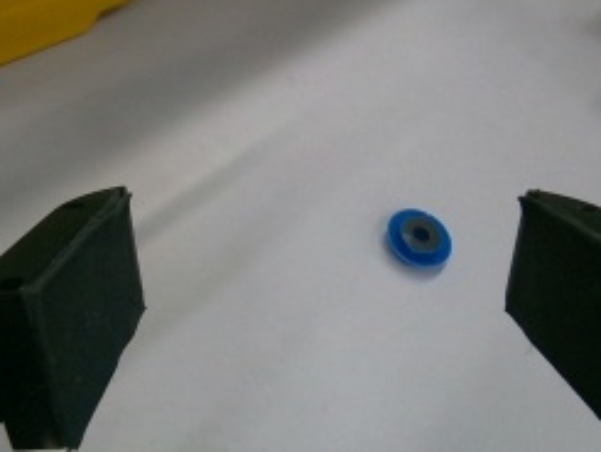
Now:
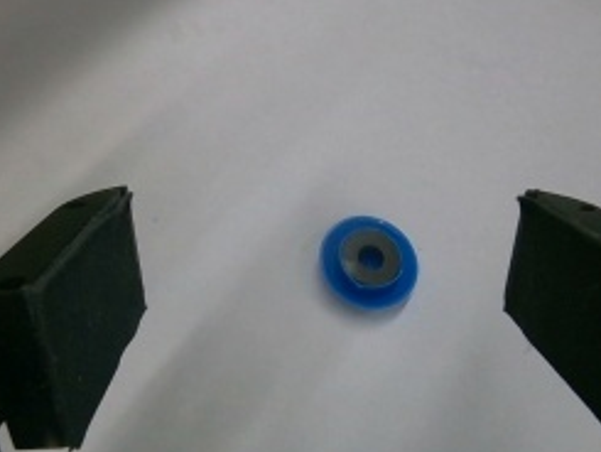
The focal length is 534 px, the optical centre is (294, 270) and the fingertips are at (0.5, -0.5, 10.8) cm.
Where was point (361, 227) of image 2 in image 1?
[413, 215]
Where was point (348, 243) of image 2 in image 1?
[405, 223]
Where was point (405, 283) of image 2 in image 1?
[444, 253]
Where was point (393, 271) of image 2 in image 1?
[436, 244]
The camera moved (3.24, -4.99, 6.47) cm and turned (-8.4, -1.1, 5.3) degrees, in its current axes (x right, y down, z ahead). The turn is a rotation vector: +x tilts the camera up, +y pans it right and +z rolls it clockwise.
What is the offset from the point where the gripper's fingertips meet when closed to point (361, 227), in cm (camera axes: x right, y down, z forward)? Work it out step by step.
Match in image 1: (413, 215)
Lens distortion: small
Corrected for the turn = (413, 215) rotated by (8.4, 1.1, -5.3) degrees = (418, 122)
Parallax in y = 122 − 227 = -105 px
Pixels from centre = 122 − 270 = -148 px
Depth = (focal length × move down − pixels from centre × move ahead) / parallax = (534 × (-4.99) − (-148) × 6.47) / (-105) = (-2664.66 − (-957.56)) / (-105) = -1707.1 / (-105) = 16.3 cm
Right of the camera = (x − centre x) × depth / focal length = (361 − 294) × 16.3 / 534 = 2.0 cm
Down from the camera = (y − centre y) × depth / focal length = (227 − 270) × 16.3 / 534 = -1.3 cm
From the fingertips = (right, down, depth) − fingertips = (2.0, -1.3, 16.3) − (0.5, -0.5, 10.8) = (1.5, -0.8, 5.5) cm
If I closed now, would that point be between the fingertips? no
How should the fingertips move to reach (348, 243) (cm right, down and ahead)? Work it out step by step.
Match in image 1: (405, 223)
Lens distortion: small
Corrected for the turn = (405, 223) rotated by (8.4, 1.1, -5.3) degrees = (410, 131)
Parallax in y = 131 − 243 = -112 px
Pixels from centre = 131 − 270 = -139 px
Depth = (focal length × move down − pixels from centre × move ahead) / parallax = (534 × (-4.99) − (-139) × 6.47) / (-112) = (-2664.66 − (-899.33)) / (-112) = -1765.33 / (-112) = 15.8 cm
Right of the camera = (x − centre x) × depth / focal length = (348 − 294) × 15.8 / 534 = 1.6 cm
Down from the camera = (y − centre y) × depth / focal length = (243 − 270) × 15.8 / 534 = -0.8 cm
From the fingertips = (right, down, depth) − fingertips = (1.6, -0.8, 15.8) − (0.5, -0.5, 10.8) = (1.1, -0.3, 5.0) cm
If I closed now, would that point be between the fingertips? no
